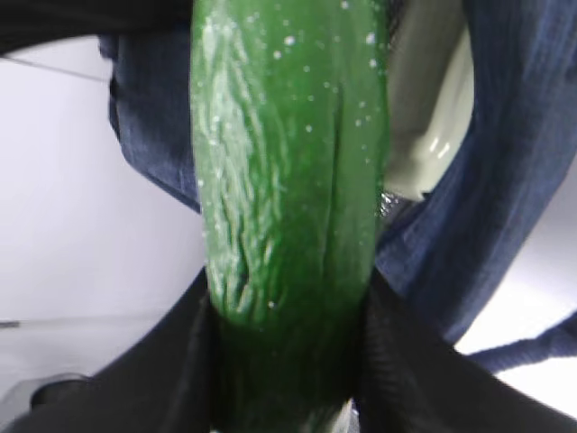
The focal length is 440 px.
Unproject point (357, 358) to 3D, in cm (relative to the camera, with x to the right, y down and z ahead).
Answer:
(1.5, 3.5, 9.8)

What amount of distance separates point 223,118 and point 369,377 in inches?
2.25

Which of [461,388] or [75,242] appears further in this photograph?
[75,242]

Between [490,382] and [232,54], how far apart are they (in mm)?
66

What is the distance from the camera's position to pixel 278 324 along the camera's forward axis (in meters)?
0.085

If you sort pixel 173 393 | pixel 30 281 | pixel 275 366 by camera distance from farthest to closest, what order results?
pixel 30 281 > pixel 275 366 > pixel 173 393

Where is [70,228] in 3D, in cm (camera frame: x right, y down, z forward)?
(-36.1, 4.7, 73.3)

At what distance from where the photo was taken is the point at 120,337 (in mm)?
880

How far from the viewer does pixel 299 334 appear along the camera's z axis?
86 millimetres

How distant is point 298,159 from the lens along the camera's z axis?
7.7 centimetres

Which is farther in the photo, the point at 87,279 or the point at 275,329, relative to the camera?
the point at 87,279

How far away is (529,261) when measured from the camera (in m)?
0.248

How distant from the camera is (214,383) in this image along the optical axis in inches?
3.62

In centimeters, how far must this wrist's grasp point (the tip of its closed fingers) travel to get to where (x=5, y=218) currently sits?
71.2

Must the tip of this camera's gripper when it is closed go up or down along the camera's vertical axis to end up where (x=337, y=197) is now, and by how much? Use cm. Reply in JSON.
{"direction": "up", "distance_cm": 2.6}

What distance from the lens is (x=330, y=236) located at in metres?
0.082

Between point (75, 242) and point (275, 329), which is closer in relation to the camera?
point (275, 329)

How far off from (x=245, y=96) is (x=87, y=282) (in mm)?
816

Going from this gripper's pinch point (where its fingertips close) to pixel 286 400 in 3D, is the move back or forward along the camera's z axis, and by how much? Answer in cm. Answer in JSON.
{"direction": "back", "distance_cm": 3.0}

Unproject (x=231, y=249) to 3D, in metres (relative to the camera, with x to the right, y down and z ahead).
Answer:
(-0.011, 0.009, 0.082)

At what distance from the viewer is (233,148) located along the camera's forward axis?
0.255 ft

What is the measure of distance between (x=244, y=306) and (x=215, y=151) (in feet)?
0.098

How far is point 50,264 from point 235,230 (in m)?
0.780

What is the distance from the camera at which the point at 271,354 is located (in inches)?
3.41

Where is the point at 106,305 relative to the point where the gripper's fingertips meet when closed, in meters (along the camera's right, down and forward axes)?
(-0.341, 0.171, 0.709)

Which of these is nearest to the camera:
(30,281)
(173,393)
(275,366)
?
(173,393)

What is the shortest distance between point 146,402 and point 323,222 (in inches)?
1.57
